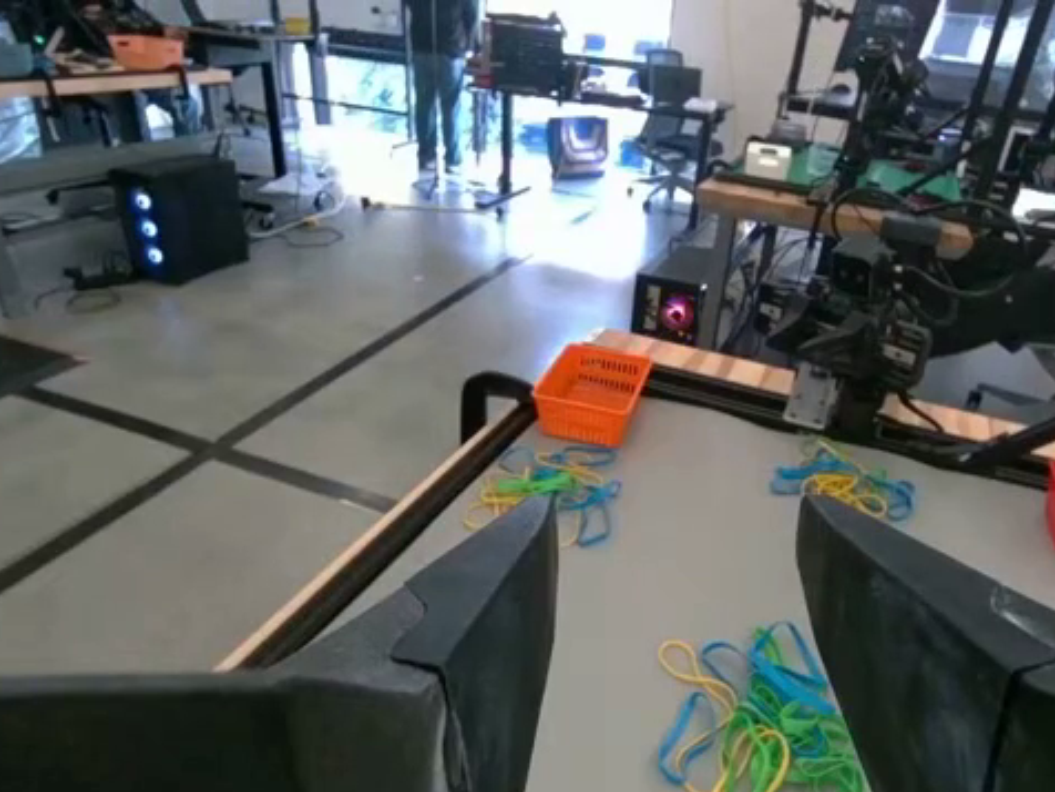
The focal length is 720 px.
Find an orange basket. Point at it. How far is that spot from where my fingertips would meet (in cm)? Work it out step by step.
Where the fingertips would meet: at (678, 531), depth ≈ 11.0 cm
Orange basket: at (592, 384), depth ≈ 92.0 cm
Forward = object depth - fingertip depth = 92.0 - 11.0 = 81.0 cm
Right of the fingertips ≈ -3.4 cm
Down from the fingertips ≈ -4.6 cm
Distance = √(forward² + right² + down²) = √(81.0² + (-3.4)² + (-4.6)²) = 81.2 cm
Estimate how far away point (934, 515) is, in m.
0.76
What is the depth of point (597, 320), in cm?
314.1
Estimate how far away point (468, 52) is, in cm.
428.2
